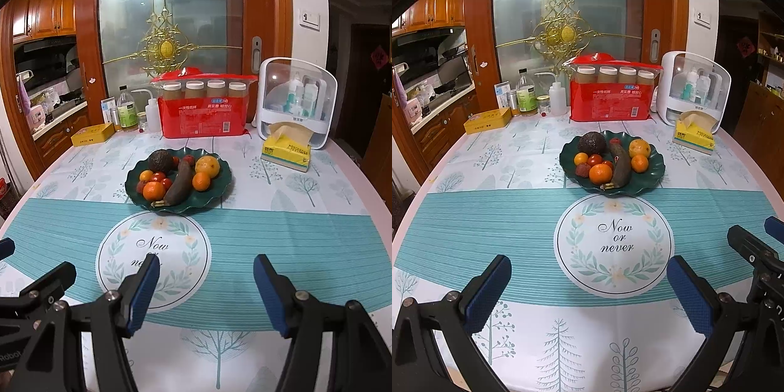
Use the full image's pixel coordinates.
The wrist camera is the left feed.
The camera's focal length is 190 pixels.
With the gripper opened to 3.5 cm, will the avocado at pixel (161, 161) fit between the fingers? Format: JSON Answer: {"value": false}
